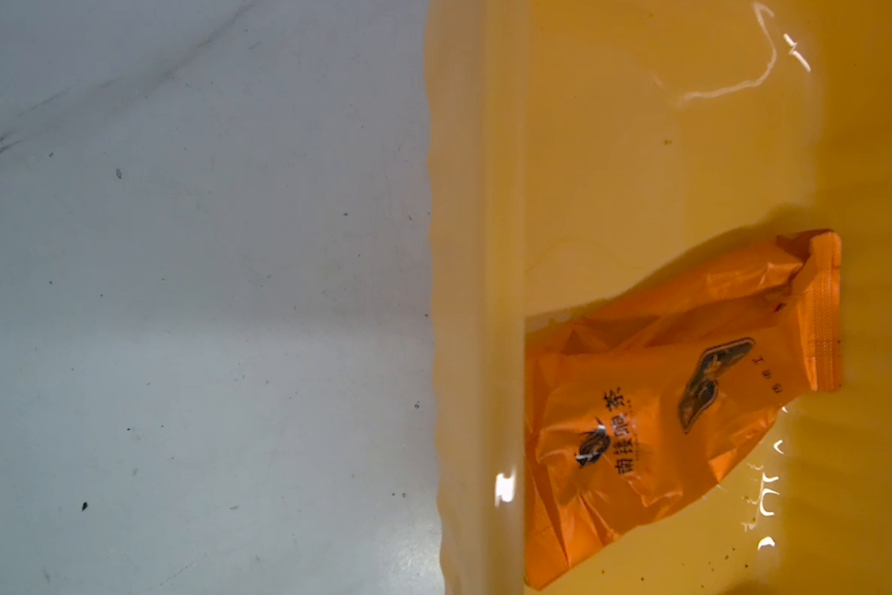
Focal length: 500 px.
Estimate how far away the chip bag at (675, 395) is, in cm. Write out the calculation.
True span ≈ 7.4 cm
Edges: (619, 297), (722, 478)
Span in the image = √((722 − 619)² + (478 − 297)²) = 208 px
Depth = focal length × true span / span in the image = 500 × 7.4 / 208 = 17.8 cm
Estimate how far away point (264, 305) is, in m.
0.196
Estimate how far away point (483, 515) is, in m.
0.081
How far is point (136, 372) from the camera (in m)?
0.193
